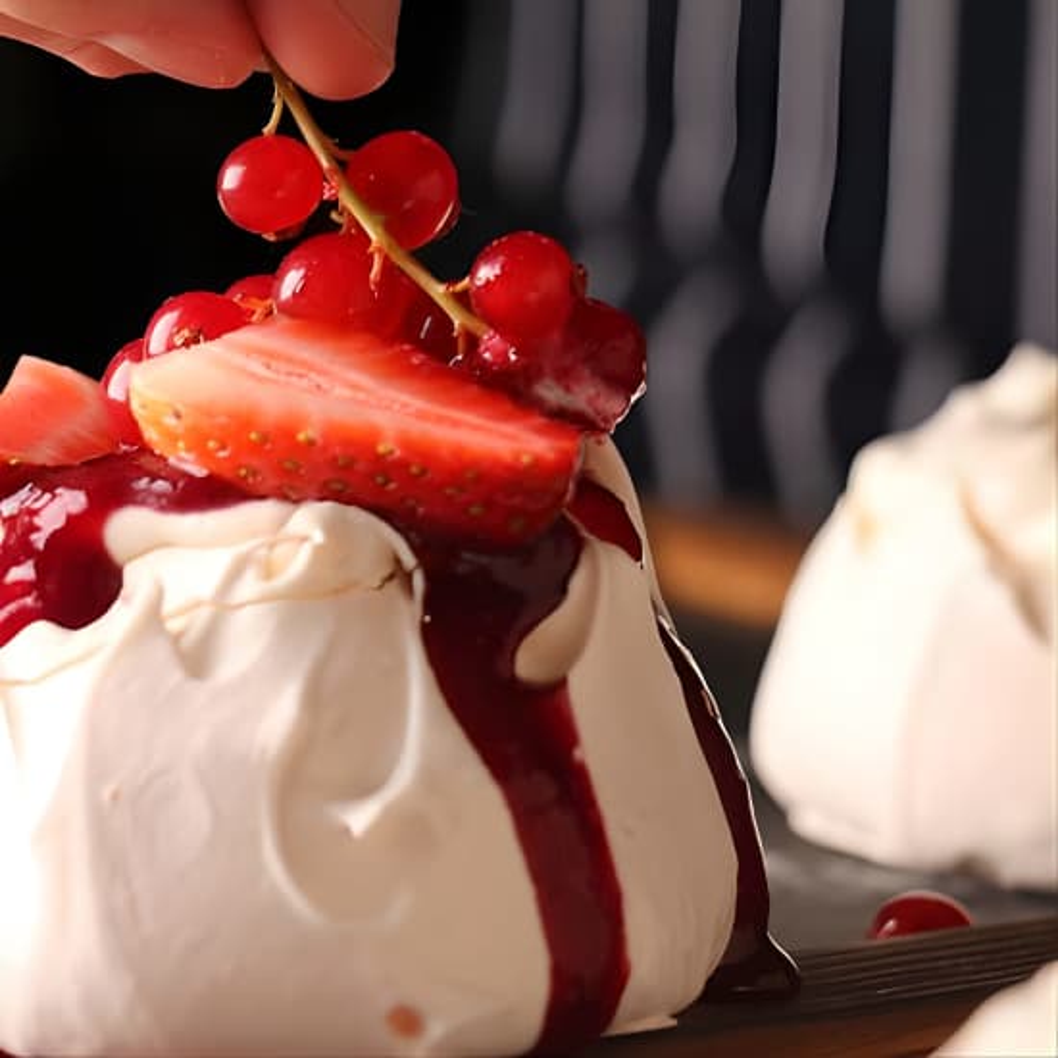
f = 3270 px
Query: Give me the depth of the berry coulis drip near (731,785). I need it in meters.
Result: 0.263 m.
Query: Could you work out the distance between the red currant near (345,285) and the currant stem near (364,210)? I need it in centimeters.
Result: 0.6 cm.
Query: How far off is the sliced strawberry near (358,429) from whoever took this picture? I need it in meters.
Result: 0.241 m.
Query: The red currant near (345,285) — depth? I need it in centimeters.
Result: 24.8 cm.
